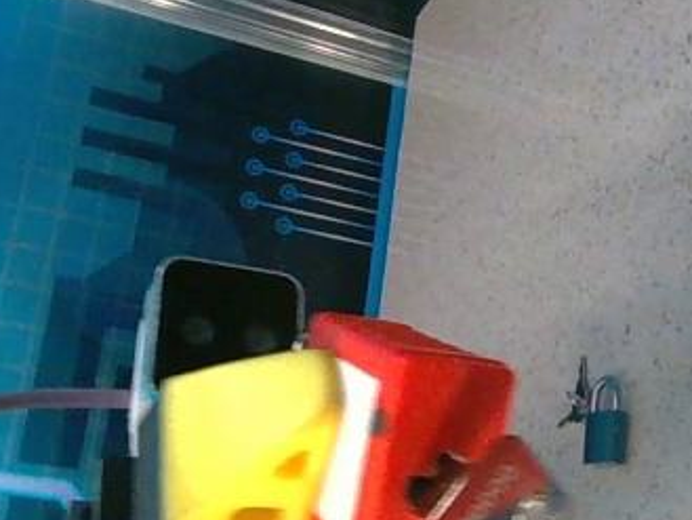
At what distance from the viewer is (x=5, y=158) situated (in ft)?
2.596

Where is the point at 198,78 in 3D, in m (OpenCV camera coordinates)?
(-0.151, -0.184, 0.871)

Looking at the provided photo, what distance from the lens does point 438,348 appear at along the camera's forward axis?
0.414ft

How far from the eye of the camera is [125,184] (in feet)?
2.687

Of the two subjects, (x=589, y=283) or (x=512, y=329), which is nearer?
(x=589, y=283)

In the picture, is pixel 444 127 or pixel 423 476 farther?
pixel 444 127

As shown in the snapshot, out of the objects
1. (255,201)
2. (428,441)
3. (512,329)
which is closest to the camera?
(428,441)

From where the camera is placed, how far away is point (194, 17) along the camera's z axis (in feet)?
2.853

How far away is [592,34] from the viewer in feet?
1.615

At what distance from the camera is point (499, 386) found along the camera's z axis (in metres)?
0.122

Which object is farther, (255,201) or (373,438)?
(255,201)

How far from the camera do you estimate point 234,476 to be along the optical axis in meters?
0.136

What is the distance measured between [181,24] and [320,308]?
32.6 centimetres

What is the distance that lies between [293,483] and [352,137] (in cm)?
78.8

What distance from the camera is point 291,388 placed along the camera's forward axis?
0.142m

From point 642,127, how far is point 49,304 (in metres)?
0.560

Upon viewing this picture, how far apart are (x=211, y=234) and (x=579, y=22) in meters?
0.439

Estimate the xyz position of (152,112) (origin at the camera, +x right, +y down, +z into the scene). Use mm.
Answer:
(-193, -146, 846)

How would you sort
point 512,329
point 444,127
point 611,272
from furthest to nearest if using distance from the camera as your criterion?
point 444,127 > point 512,329 > point 611,272

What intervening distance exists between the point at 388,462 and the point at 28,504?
27.16 inches

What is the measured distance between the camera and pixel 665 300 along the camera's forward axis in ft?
1.202

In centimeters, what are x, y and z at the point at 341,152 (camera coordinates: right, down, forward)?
(-0.4, -11.4, 90.0)

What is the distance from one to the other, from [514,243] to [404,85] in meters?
0.434
